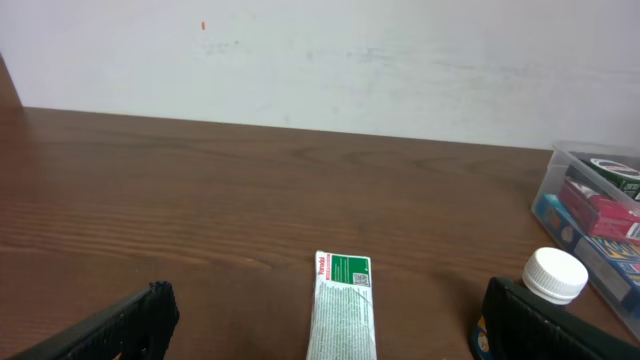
Trimming one side off the image so that the container seen at 585,208 stays in, which side goes, the left or right?
left
Seen from the camera, to align the gripper with the bottle seen at 554,279, should I move the bottle seen at 554,279 left or right?
left
